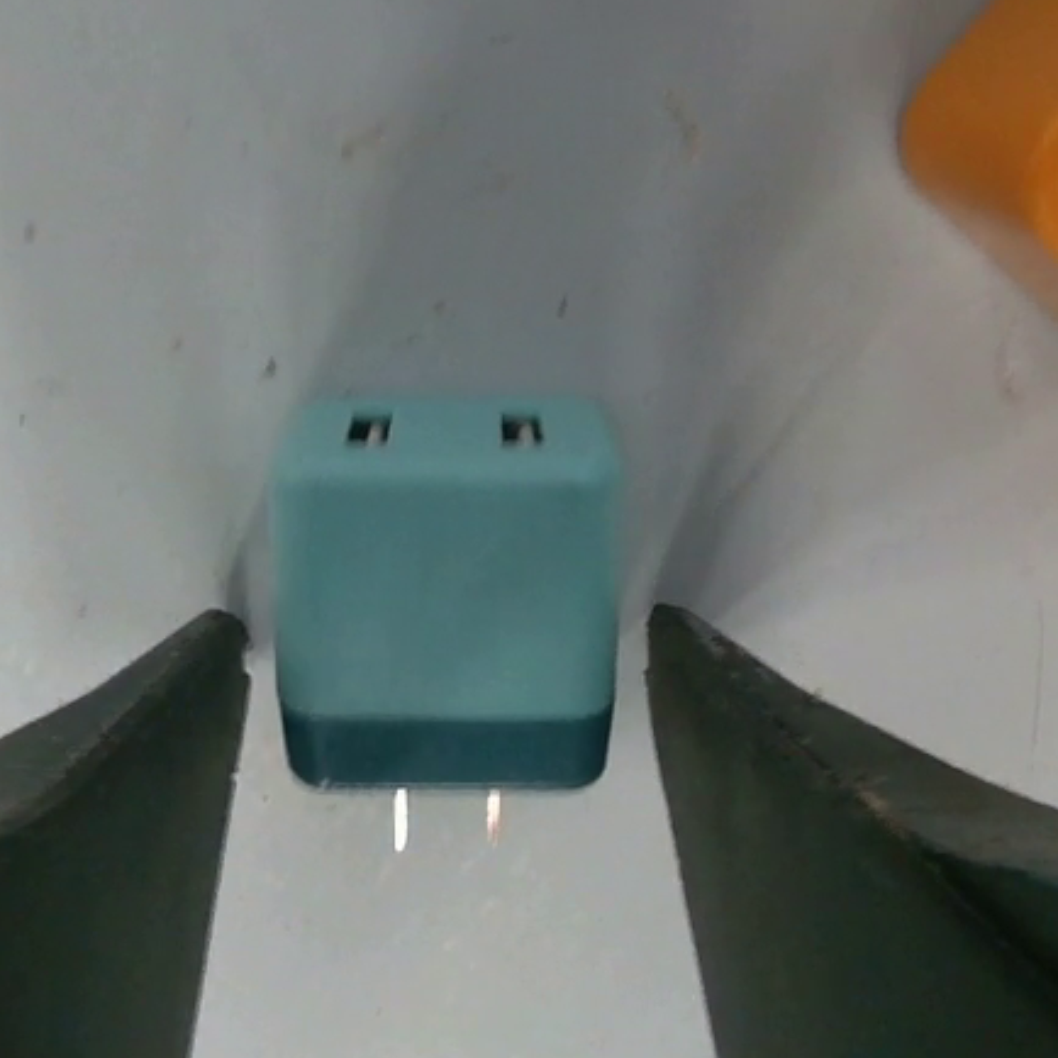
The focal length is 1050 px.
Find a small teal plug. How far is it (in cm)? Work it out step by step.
Position in the image: (442, 503)
Opposite edges: (276, 592), (615, 592)
Span in the image = 615 − 276 = 339 px
Real span ≈ 3.9 cm
Depth = focal length × real span ÷ span in the image = 1050 × 3.9 ÷ 339 = 12.1 cm
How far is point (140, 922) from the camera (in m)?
0.095
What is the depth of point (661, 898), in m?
0.174
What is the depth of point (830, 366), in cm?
13.4
